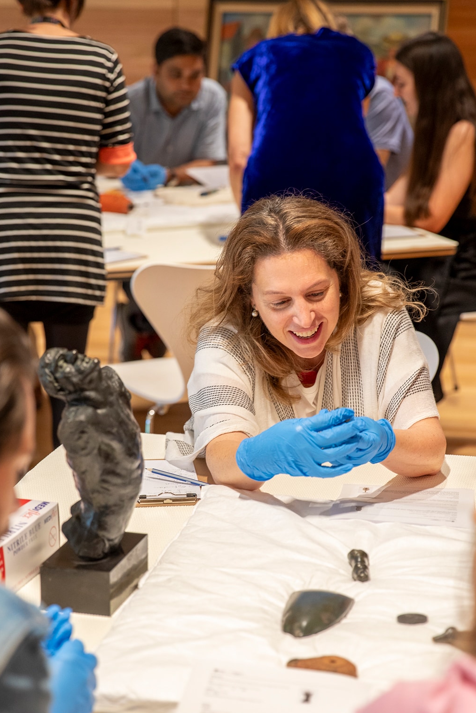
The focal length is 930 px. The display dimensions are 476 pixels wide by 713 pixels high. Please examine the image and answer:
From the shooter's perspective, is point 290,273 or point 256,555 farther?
point 290,273

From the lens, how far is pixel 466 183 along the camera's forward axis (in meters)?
3.16

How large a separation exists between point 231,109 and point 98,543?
1943 mm

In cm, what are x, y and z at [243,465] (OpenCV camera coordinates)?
(1, 18, 155)

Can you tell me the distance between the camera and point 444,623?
1.12 metres

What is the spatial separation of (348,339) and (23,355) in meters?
1.13

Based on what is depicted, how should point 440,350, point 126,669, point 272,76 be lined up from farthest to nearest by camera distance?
1. point 440,350
2. point 272,76
3. point 126,669

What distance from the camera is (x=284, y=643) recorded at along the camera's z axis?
43.5 inches

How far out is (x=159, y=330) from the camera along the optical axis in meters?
2.55

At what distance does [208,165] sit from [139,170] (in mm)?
511

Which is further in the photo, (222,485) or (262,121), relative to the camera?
(262,121)

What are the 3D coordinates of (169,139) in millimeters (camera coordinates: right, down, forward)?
(-316, -1001, 4328)

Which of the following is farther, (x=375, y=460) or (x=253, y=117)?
(x=253, y=117)

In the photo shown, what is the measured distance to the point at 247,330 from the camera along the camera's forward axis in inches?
71.1

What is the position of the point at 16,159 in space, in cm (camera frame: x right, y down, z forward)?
(-58, -52, 248)

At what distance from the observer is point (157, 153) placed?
4353 mm

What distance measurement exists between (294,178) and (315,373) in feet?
3.09

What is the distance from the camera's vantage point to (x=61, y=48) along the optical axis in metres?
2.37

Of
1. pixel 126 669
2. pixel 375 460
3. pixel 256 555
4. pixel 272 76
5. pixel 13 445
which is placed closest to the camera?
pixel 13 445

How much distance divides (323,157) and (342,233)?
87 cm

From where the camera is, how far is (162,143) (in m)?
4.33

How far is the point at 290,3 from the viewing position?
274 centimetres

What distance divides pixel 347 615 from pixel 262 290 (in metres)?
0.74
